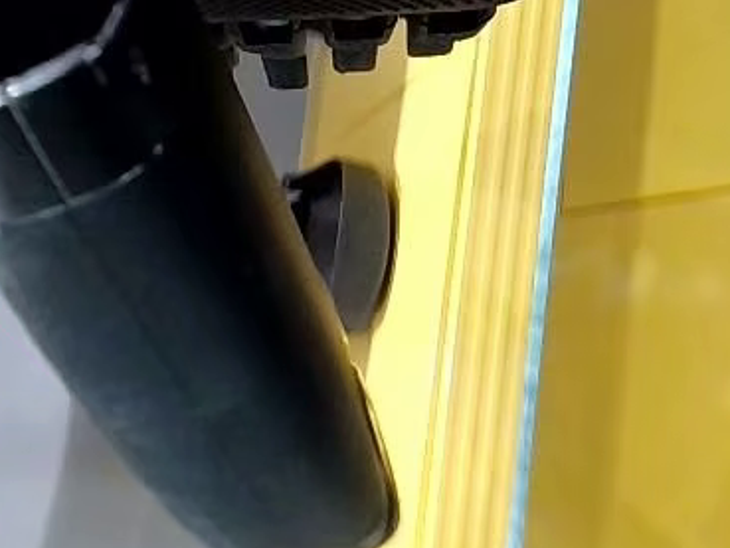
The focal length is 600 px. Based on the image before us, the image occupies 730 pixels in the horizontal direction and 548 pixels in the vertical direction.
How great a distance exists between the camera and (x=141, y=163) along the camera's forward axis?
0.189ft

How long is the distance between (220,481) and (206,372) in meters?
0.016

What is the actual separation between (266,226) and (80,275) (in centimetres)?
2.1

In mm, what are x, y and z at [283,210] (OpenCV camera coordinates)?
(-10, -8, 72)

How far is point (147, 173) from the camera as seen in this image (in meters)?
0.058

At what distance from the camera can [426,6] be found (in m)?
0.087

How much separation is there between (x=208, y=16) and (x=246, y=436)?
0.057m

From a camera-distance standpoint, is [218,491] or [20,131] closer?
[20,131]

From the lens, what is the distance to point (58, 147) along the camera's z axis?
5.3 centimetres

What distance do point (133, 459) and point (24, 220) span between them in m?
0.035

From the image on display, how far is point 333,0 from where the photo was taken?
7.9 cm

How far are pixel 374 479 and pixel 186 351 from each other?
41 mm

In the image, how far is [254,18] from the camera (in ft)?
0.289

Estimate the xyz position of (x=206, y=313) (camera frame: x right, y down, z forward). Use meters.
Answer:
(-0.018, 0.004, 0.066)

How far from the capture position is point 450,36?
116 millimetres

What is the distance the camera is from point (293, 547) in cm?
8.7

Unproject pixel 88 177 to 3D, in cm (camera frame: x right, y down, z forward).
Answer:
(-2.7, -1.0, 5.5)

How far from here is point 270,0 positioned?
0.077 m
